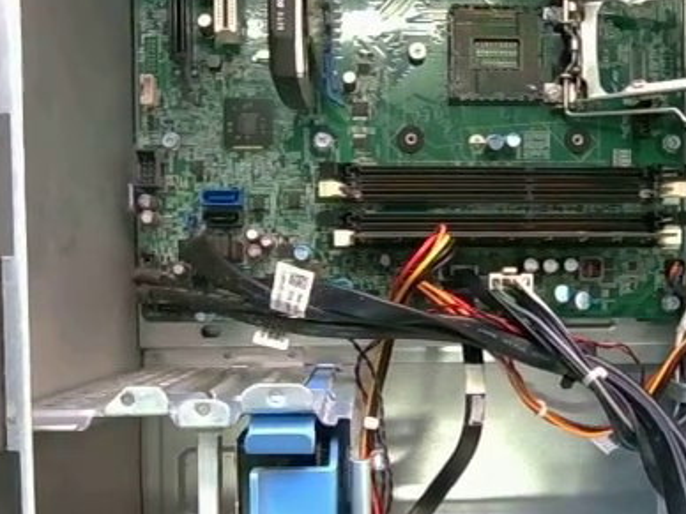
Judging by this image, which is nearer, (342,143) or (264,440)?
(264,440)

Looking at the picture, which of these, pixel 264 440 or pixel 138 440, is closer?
pixel 264 440

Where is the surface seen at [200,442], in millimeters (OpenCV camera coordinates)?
(-35, 46, 173)

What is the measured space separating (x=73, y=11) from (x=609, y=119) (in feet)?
0.72

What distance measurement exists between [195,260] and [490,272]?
4.93 inches

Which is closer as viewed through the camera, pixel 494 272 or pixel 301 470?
pixel 301 470

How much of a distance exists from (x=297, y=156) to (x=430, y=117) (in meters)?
0.06

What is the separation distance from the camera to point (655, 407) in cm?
23.9

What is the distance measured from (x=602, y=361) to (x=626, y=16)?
161 millimetres

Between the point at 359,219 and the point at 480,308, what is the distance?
68 mm

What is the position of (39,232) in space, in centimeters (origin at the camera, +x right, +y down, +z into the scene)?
(-9.4, -0.7, 22.6)

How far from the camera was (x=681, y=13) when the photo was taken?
0.30 meters

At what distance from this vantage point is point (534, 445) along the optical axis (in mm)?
322

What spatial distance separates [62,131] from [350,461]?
0.15 metres

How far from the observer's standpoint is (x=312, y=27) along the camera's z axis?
0.25m

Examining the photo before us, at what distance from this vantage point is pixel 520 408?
323 millimetres

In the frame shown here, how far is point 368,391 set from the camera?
0.878 ft

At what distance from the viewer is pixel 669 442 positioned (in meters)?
0.23

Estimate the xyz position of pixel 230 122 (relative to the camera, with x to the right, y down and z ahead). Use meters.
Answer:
(-0.048, -0.058, 0.315)

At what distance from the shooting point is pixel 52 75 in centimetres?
24.0

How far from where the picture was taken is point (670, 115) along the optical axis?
31.0cm
